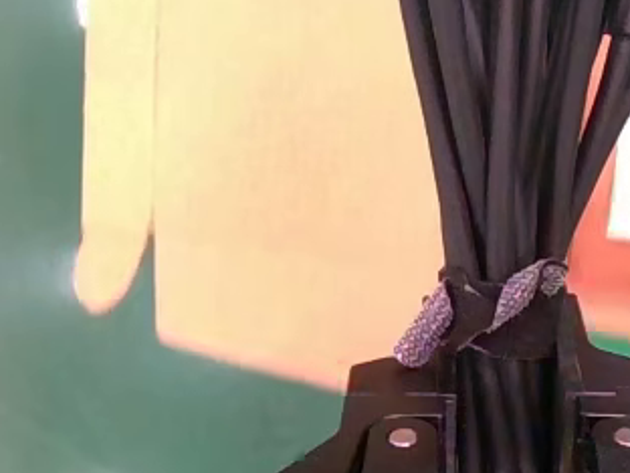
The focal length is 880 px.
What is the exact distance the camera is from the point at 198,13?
1.250 feet

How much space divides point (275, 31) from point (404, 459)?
256mm

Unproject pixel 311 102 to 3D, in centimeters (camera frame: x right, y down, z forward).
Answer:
(0.0, -4.9, 33.3)

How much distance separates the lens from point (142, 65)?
41.3 centimetres

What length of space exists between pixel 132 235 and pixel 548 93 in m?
0.31

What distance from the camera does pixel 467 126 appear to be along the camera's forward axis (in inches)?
5.47

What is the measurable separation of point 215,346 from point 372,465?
272mm

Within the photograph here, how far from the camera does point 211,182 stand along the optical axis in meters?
0.38

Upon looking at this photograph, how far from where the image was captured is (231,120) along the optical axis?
0.37m

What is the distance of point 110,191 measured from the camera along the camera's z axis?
43.7 centimetres

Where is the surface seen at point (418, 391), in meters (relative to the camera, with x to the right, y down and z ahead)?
(0.017, 0.024, 0.136)

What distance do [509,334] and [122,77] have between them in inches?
12.56

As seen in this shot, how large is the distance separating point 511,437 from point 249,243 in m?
0.23

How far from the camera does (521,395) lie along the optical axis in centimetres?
14.3

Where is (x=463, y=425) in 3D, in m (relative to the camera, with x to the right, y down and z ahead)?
(0.025, 0.032, 0.146)

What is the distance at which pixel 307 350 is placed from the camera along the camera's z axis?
1.128 ft

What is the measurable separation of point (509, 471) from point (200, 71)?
27.2cm

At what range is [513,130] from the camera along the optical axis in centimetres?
13.6
